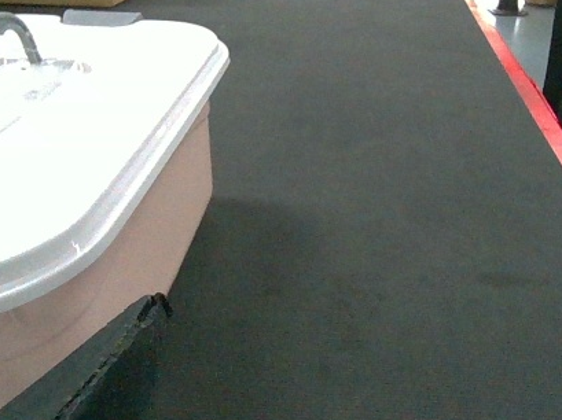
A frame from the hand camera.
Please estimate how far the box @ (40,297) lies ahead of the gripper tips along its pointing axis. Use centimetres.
8.7 centimeters
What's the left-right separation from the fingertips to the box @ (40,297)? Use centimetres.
12.7 centimeters left
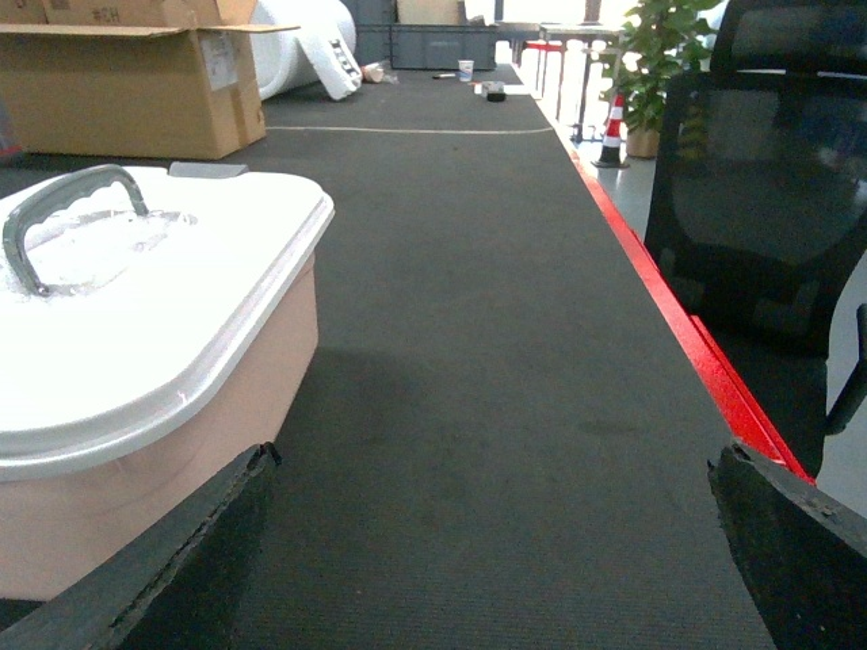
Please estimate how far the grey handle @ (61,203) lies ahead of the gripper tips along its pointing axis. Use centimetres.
24.2 centimeters
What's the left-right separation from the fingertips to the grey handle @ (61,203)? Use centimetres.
24.3 centimeters left
